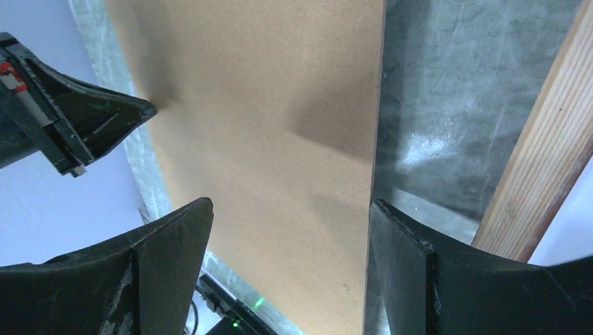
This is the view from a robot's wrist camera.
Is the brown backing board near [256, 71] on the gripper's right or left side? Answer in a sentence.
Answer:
Relative to my fingers, the brown backing board near [256, 71] is on my left.
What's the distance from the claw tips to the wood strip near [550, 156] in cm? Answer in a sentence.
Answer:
The wood strip near [550, 156] sits 10.2 centimeters from the gripper's fingertips.
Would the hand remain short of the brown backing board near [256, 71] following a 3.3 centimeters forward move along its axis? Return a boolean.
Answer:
True
